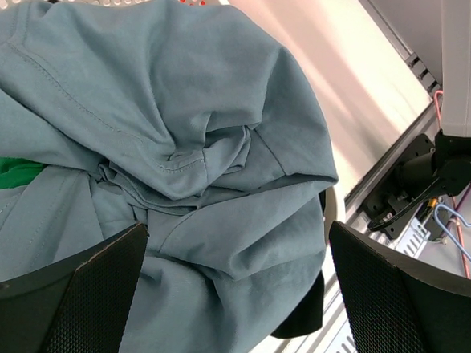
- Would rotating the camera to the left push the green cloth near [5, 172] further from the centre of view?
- no
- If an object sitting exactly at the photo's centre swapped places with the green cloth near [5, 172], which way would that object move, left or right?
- left
